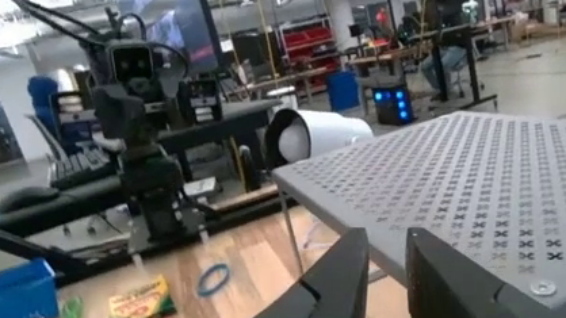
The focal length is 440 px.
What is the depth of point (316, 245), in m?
0.615
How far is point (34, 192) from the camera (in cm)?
95.4
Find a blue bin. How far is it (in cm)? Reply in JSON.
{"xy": [341, 87], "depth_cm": 496.0}
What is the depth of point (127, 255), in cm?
69.7
